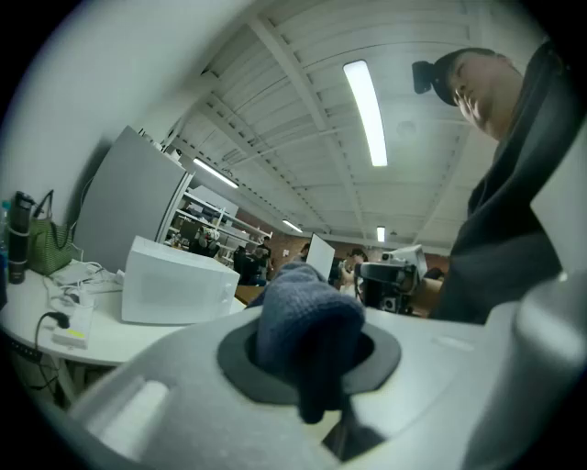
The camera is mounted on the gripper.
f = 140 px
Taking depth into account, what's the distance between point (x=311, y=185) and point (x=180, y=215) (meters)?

2.873 meters.

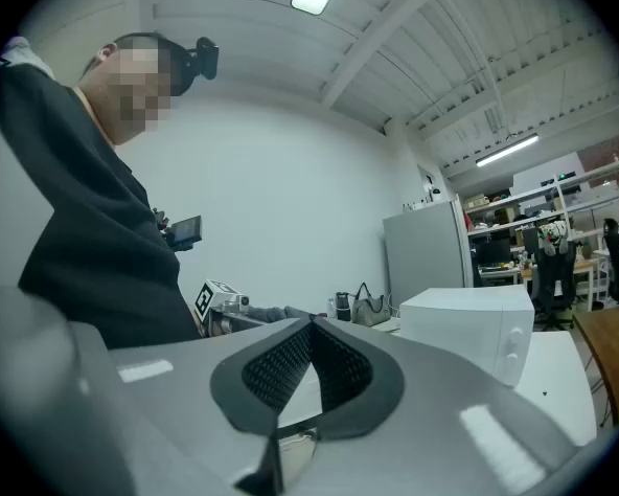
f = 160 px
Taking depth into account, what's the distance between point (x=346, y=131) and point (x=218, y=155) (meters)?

1.142 meters.

